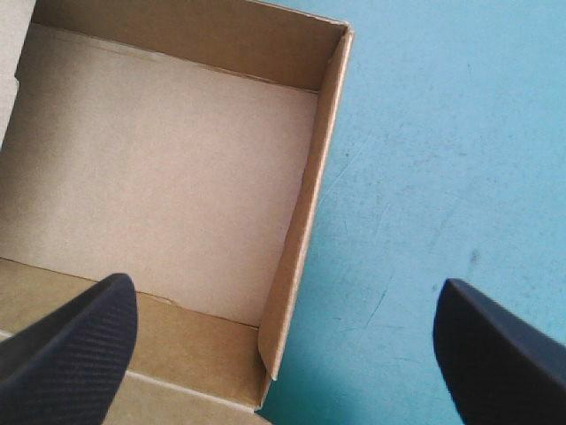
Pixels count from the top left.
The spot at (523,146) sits 33 cm from the camera.
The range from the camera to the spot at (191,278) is 32 cm.
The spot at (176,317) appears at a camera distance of 29 cm.
